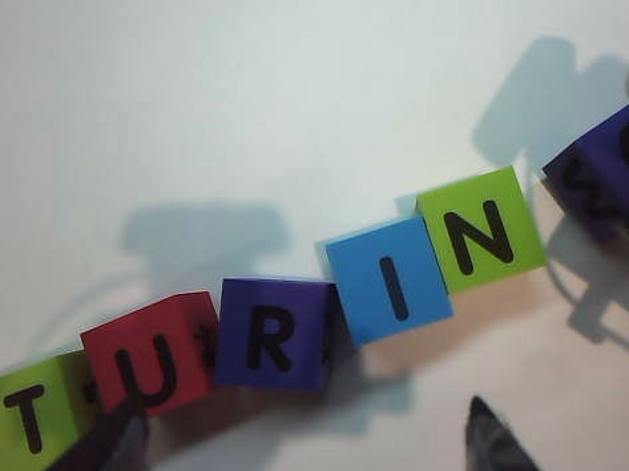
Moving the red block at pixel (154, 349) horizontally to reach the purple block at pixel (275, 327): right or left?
right
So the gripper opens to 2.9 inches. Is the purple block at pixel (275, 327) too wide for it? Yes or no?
no
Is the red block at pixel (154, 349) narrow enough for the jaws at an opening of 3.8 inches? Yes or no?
yes
